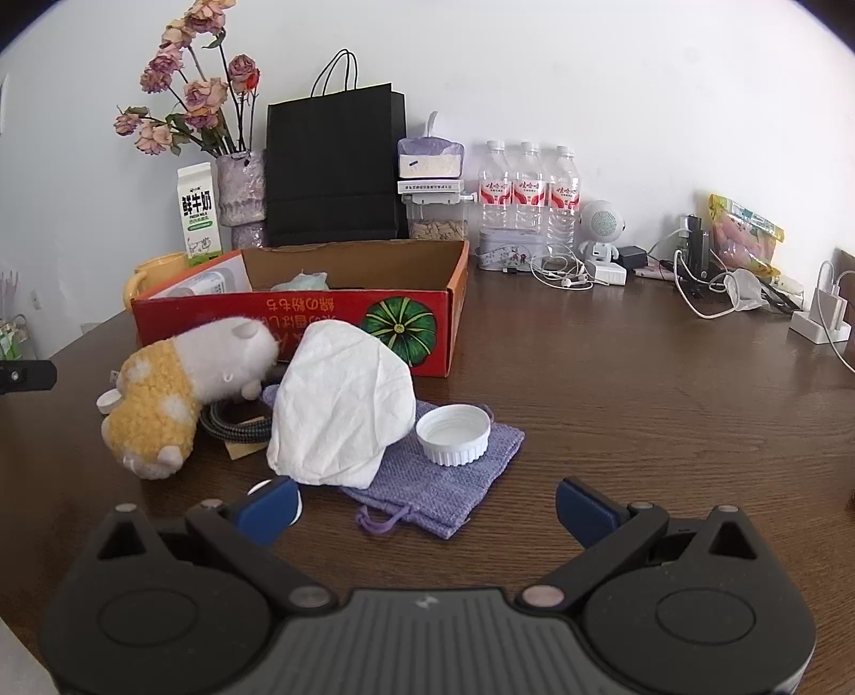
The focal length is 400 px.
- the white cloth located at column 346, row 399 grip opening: 75 mm
